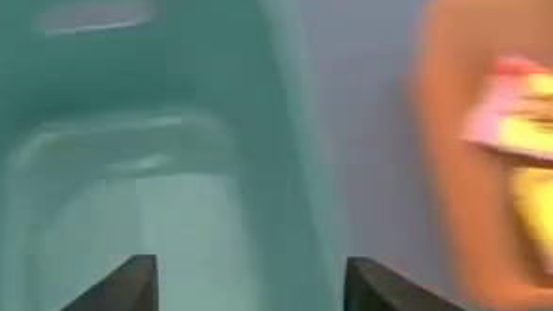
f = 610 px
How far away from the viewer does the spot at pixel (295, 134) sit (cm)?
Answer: 28.0 centimetres
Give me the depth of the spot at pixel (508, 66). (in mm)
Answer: 420 millimetres
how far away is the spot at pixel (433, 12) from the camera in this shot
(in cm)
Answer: 37.7 centimetres
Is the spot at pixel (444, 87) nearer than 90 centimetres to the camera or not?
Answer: yep
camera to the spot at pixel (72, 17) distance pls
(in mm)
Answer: 317 millimetres
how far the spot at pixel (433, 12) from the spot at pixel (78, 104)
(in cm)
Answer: 22.0 centimetres
